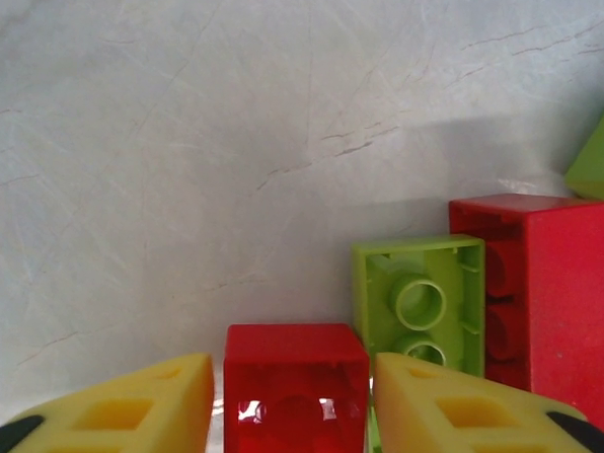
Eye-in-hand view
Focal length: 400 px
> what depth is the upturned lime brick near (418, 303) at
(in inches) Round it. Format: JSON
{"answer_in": 4}
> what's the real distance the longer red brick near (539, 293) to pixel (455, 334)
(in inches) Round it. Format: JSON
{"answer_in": 1}
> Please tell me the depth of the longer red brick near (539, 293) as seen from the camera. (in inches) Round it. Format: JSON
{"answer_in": 3}
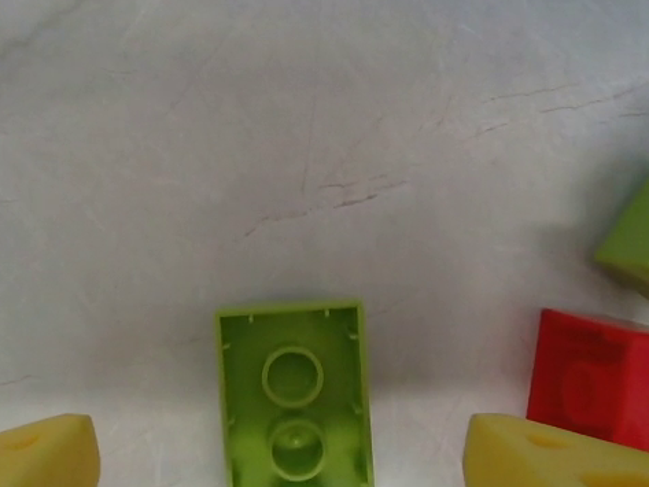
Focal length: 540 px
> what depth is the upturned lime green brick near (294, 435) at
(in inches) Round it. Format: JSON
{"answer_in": 5}
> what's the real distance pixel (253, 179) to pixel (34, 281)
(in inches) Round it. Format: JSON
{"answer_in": 2}
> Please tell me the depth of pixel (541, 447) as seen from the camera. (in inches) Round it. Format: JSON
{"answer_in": 3}
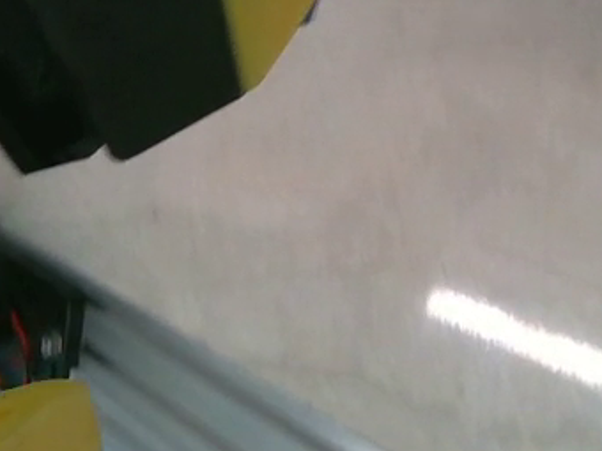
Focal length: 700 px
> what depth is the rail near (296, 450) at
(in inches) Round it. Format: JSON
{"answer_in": 13}
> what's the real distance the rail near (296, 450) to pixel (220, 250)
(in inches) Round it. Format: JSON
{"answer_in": 4}
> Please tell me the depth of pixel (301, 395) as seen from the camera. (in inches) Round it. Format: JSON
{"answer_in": 13}
